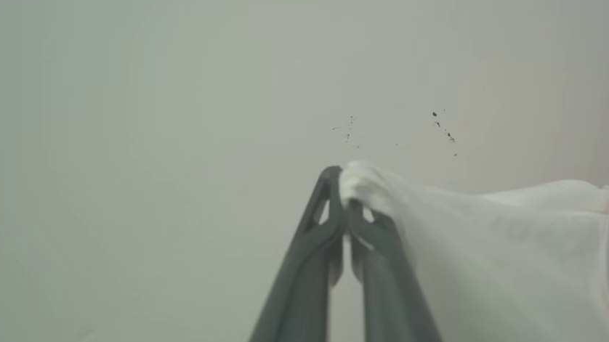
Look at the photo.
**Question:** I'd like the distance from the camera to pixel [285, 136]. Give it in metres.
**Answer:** It's roughly 0.380 m from the lens.

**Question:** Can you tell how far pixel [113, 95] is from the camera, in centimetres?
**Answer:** The camera is 39.4 cm from pixel [113, 95].

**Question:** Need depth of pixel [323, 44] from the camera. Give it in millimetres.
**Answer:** Pixel [323, 44] sits about 377 mm away.

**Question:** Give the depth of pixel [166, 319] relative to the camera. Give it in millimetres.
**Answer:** Somewhere near 368 mm.

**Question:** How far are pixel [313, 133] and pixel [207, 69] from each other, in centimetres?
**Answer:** Close to 12.8 cm.

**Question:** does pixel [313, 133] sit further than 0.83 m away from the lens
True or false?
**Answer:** false

